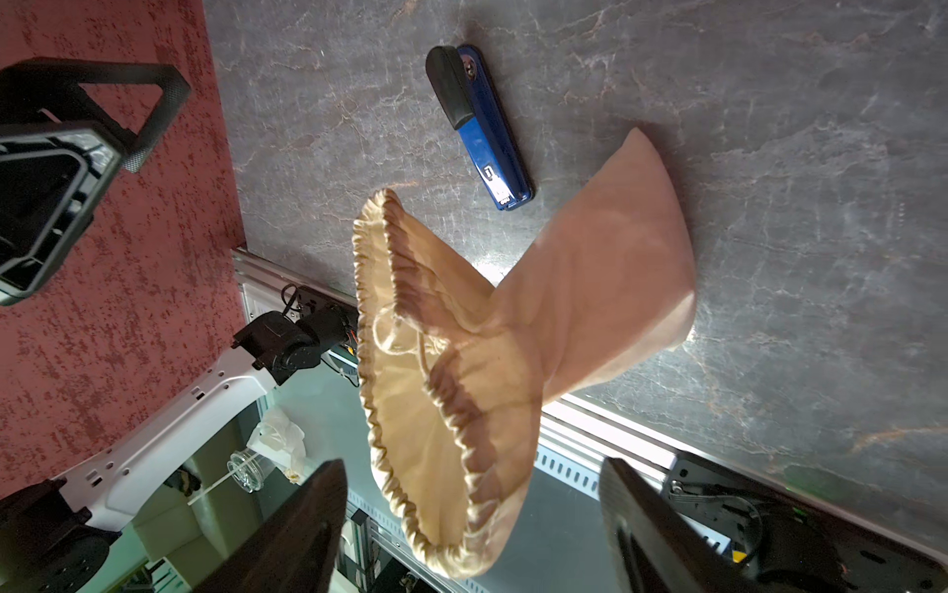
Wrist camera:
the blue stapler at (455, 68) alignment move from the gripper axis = Left by 13 millimetres / up by 119 millimetres.
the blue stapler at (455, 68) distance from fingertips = 302 millimetres.
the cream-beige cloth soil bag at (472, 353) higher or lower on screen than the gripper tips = Higher.
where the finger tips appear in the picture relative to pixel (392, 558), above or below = Above.
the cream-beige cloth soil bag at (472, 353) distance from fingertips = 43 millimetres.
